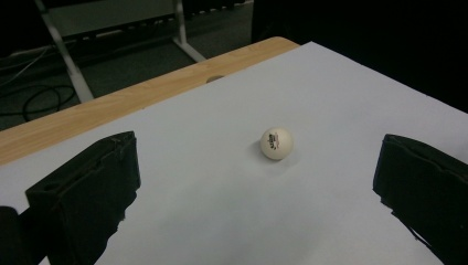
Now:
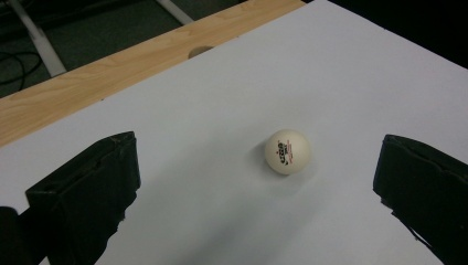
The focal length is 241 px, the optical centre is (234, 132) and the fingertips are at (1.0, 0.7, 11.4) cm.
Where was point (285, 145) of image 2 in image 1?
[273, 135]
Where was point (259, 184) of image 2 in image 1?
[254, 168]
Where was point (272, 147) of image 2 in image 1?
[264, 139]
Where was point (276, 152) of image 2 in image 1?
[267, 141]
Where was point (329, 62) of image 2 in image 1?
[315, 87]
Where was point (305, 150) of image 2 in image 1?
[288, 140]
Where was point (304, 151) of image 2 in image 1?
[287, 140]
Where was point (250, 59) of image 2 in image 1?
[252, 84]
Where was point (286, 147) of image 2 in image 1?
[274, 137]
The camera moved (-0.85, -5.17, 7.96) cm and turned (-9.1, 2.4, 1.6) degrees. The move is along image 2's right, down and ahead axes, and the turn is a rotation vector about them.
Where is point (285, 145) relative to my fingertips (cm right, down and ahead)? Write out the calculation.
Match in image 1: (273, 135)
Lens distortion: small
Corrected for the turn = (273, 135) rotated by (9.1, -2.4, -1.6) degrees = (263, 96)
Parallax in y = 96 - 145 = -49 px
Pixels from centre = 96 - 132 = -36 px
Depth = (focal length * move down - pixels from centre * move ahead) / parallax = (241 * (-5.17) - (-36) * 7.96) / (-49) = (-1245.97 - (-286.56)) / (-49) = -959.41 / (-49) = 19.6 cm
Right of the camera = (x - centre x) * depth / focal length = (285 - 234) * 19.6 / 241 = 4.1 cm
Down from the camera = (y - centre y) * depth / focal length = (145 - 132) * 19.6 / 241 = 1.1 cm
From the fingertips = (right, down, depth) - fingertips = (4.1, 1.1, 19.6) - (1.0, 0.7, 11.4) = (3.1, 0.4, 8.2) cm
Would the fingertips close on that exact spot? no
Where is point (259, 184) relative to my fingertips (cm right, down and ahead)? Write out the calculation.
Match in image 1: (254, 168)
Lens distortion: small
Corrected for the turn = (254, 168) rotated by (9.1, -2.4, -1.6) degrees = (244, 129)
Parallax in y = 129 - 184 = -55 px
Pixels from centre = 129 - 132 = -3 px
Depth = (focal length * move down - pixels from centre * move ahead) / parallax = (241 * (-5.17) - (-3) * 7.96) / (-55) = (-1245.97 - (-23.88)) / (-55) = -1222.09 / (-55) = 22.2 cm
Right of the camera = (x - centre x) * depth / focal length = (259 - 234) * 22.2 / 241 = 2.3 cm
Down from the camera = (y - centre y) * depth / focal length = (184 - 132) * 22.2 / 241 = 4.8 cm
From the fingertips = (right, down, depth) - fingertips = (2.3, 4.8, 22.2) - (1.0, 0.7, 11.4) = (1.3, 4.1, 10.8) cm
Would the fingertips close on that exact spot? no
